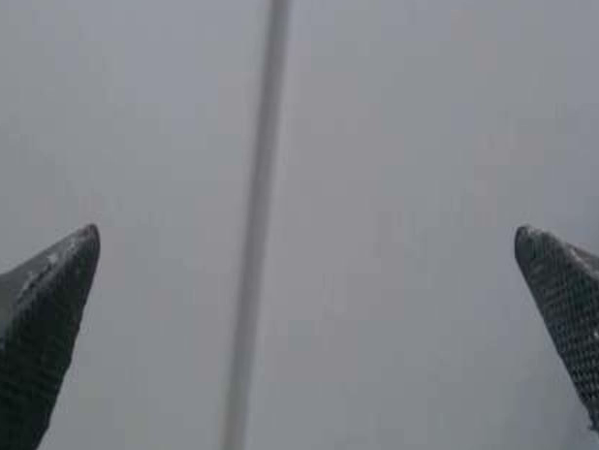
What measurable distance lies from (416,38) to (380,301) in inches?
8.68

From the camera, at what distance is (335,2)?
18.85 inches

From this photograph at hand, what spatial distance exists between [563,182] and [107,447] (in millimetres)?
609

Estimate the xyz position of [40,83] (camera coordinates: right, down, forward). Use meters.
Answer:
(-0.289, -0.118, 0.504)

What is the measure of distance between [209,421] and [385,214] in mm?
299

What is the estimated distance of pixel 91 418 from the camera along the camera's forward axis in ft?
1.992

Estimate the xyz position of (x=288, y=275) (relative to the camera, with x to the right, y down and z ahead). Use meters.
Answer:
(-0.014, 0.045, 0.550)

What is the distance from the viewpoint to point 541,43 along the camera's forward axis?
0.483 meters

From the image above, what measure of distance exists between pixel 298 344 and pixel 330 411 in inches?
3.18

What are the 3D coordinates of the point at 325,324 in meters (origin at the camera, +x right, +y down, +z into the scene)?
(0.029, 0.089, 0.564)

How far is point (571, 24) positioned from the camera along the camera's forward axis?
1.568 ft

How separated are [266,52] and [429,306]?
0.284 m

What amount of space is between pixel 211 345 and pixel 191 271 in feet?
0.255

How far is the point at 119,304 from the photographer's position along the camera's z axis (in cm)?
56.5

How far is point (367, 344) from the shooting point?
0.569m

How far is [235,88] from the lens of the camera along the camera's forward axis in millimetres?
502

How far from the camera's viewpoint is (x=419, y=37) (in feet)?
1.591

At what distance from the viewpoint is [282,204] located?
530mm
